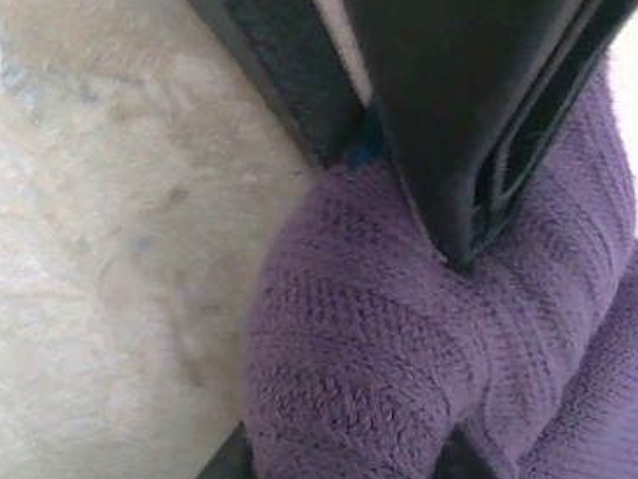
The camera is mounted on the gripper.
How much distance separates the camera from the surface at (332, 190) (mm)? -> 87mm.
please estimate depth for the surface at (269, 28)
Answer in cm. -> 7.2cm.
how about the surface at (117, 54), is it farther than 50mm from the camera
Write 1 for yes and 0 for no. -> 1
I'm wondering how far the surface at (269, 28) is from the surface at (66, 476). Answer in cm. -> 6.7cm.
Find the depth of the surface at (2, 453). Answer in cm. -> 9.3cm.
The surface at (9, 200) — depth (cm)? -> 9.9cm.
